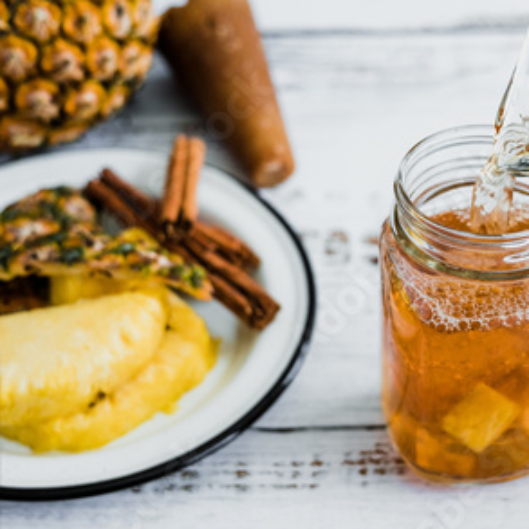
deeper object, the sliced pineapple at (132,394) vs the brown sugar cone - the brown sugar cone
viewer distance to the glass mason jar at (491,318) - 49 centimetres
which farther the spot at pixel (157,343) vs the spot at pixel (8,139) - the spot at pixel (8,139)
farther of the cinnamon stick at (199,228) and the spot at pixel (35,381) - the cinnamon stick at (199,228)
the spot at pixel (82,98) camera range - 66 centimetres
